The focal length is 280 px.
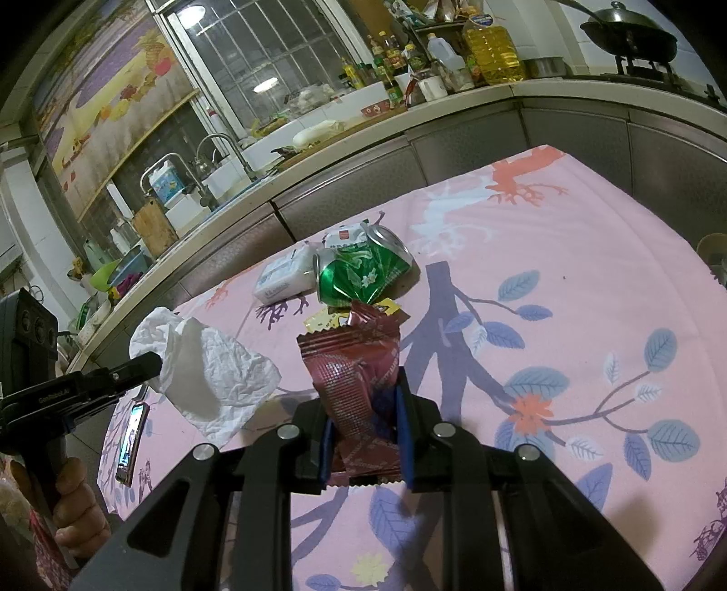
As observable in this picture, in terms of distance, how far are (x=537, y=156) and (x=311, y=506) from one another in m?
0.533

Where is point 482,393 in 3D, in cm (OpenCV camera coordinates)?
(7.6, 5.4, 16.6)

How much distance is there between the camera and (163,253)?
1.073 metres

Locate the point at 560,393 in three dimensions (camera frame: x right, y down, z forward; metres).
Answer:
(0.120, 0.051, 0.137)

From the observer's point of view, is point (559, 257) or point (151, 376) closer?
point (151, 376)

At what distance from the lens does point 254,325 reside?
1.209 feet

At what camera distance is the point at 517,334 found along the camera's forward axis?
0.180 m

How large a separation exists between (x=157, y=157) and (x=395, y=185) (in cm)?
122.5

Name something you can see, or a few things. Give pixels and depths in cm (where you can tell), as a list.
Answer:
- green can (358, 272): 26.7 cm
- dark red foil wrapper (352, 386): 9.2 cm
- yellow scrap (323, 322)

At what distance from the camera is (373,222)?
0.430 m

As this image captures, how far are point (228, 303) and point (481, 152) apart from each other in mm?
743

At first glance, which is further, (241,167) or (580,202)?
(241,167)

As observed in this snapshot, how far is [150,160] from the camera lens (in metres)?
0.932

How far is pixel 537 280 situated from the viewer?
201mm

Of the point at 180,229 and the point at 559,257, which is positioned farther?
the point at 180,229

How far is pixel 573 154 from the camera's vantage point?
47.8cm

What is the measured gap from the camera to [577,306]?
0.166m

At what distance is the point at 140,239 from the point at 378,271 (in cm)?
146.4
